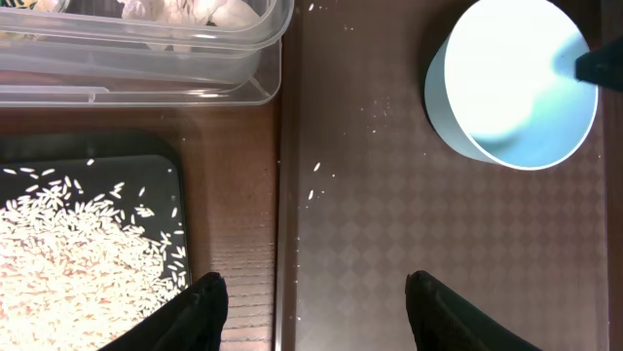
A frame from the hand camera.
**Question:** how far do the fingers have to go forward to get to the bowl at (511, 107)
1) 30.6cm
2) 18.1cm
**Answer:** 2

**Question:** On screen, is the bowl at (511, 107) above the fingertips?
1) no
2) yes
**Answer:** 2

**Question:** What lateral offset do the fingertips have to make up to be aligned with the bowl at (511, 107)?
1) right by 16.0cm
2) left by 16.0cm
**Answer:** 1

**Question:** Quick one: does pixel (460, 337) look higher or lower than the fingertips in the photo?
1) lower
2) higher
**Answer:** 1

